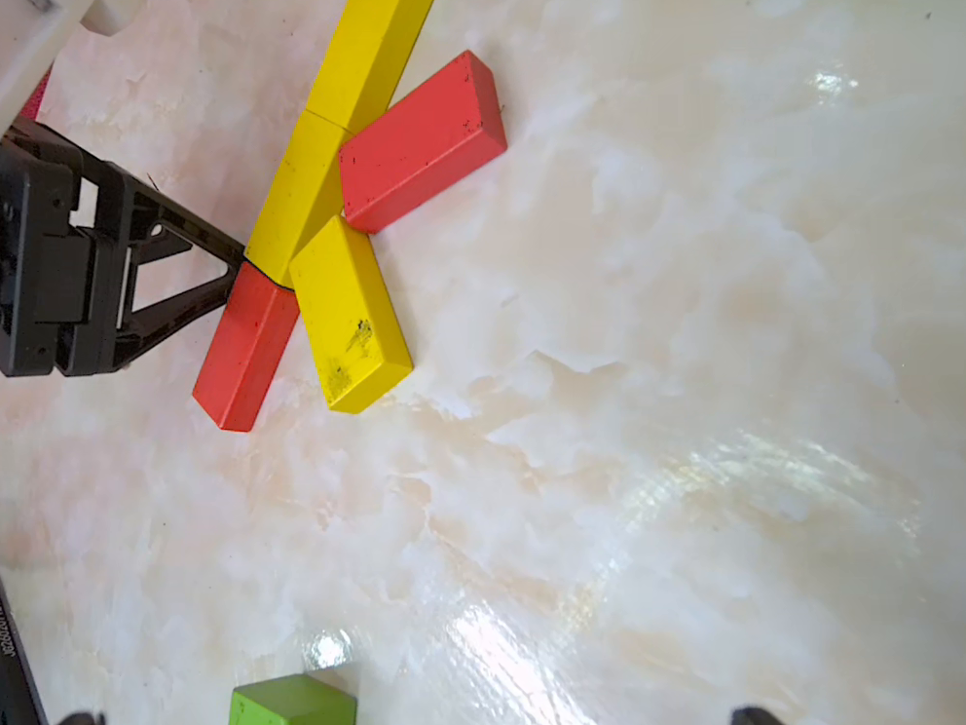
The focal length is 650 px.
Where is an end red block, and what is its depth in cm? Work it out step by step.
Position in the image: (263, 311)
Edges: (218, 425), (272, 283)
Span in pixels = √((272 - 218)² + (425 - 283)²) = 152 px
Real span ≈ 5.9 cm
Depth = focal length × real span / span in pixels = 650 × 5.9 / 152 = 25.2 cm
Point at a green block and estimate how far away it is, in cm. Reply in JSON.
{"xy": [296, 717], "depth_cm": 19.9}
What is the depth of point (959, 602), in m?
0.126
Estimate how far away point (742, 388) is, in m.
0.157
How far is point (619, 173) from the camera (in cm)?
18.5
